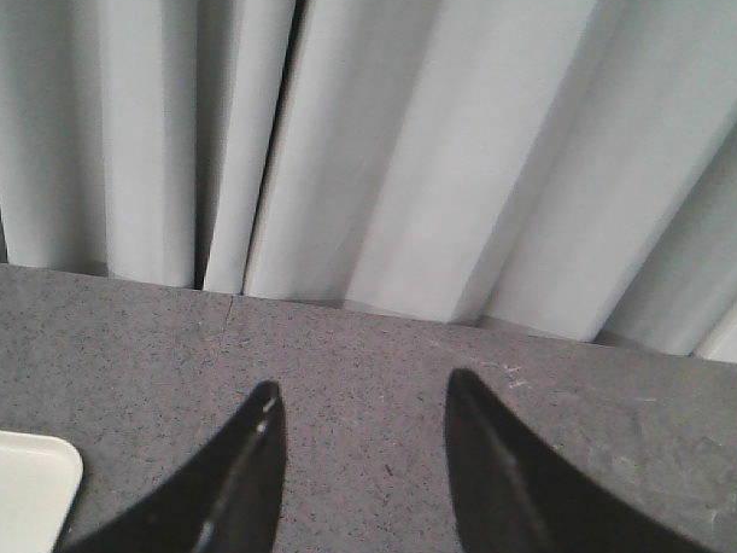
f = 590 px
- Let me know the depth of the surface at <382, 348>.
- Estimated at 63.5 cm.
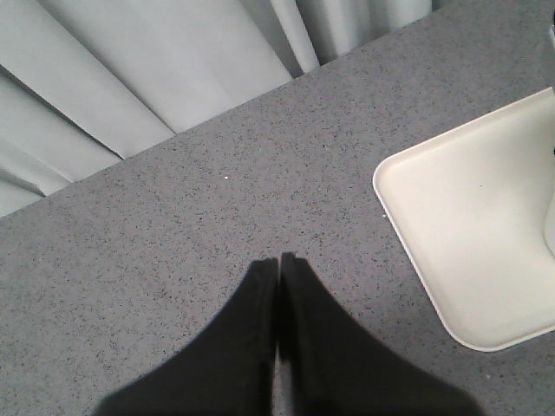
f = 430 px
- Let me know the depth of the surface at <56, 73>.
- Estimated at 48.6 cm.
